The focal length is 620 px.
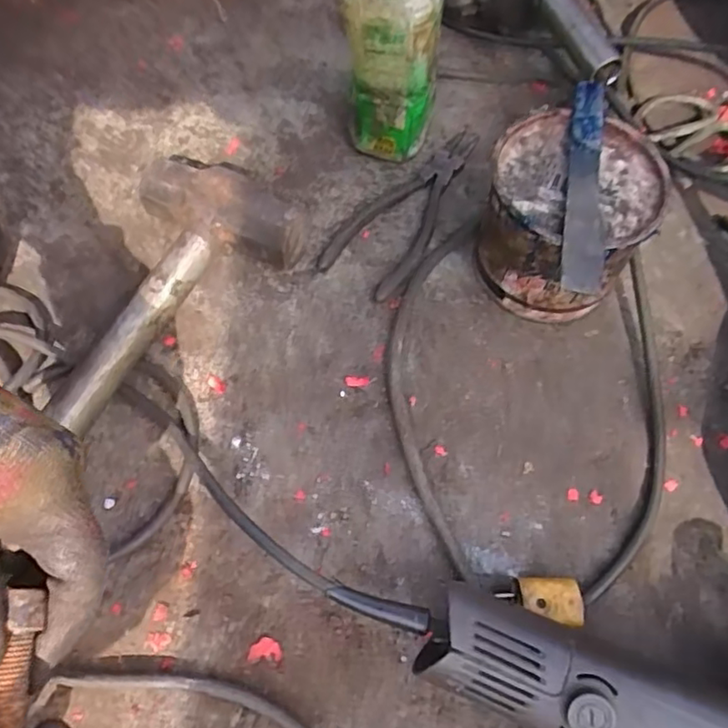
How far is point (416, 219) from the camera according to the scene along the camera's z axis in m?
0.53

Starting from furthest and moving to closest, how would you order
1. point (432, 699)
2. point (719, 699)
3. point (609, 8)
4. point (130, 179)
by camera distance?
point (609, 8) > point (130, 179) > point (432, 699) > point (719, 699)

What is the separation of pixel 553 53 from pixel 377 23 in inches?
10.29

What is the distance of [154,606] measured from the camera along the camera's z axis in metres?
0.40

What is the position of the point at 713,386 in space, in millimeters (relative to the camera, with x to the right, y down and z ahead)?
(264, 17, 467)

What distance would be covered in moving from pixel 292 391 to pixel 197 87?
0.35m

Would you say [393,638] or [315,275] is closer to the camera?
[393,638]

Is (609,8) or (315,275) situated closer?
(315,275)

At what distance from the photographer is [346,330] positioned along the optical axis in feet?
1.62

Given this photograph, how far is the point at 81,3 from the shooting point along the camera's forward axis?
0.68 metres

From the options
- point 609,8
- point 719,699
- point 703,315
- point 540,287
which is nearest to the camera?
point 719,699

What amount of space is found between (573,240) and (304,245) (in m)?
0.22

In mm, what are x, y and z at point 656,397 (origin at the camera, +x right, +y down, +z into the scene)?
(218, 25, 460)

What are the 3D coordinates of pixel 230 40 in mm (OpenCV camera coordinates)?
(-139, -335, 640)

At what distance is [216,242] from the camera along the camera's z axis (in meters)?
0.50

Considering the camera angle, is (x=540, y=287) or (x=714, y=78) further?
(x=714, y=78)

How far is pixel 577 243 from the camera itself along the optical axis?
1.287 ft

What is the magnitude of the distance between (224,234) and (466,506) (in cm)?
27.8

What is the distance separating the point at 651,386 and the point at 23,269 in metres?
0.52

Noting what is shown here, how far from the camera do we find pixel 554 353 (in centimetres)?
48.1

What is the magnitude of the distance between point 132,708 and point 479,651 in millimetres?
211

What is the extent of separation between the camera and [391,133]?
0.53 m

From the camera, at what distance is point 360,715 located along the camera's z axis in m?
0.37
